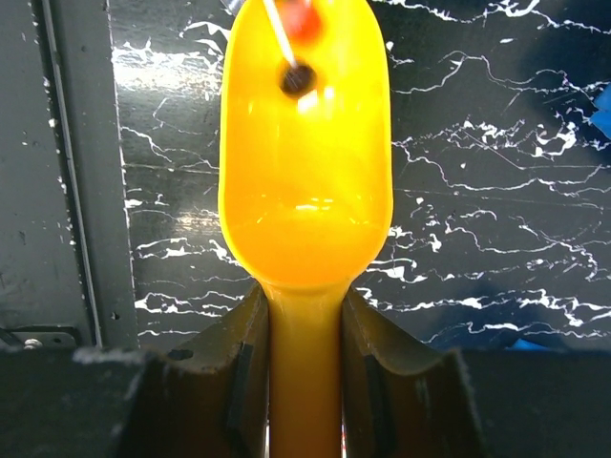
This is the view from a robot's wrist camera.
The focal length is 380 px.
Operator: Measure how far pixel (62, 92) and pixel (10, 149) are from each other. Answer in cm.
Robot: 5.8 centimeters
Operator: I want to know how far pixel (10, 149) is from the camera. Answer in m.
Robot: 0.271 meters
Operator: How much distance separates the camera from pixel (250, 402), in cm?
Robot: 8.7 centimeters
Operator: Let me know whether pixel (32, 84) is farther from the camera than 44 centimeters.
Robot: No
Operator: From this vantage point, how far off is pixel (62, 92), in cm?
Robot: 26.5 centimeters
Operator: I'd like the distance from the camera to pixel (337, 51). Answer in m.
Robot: 0.136 meters
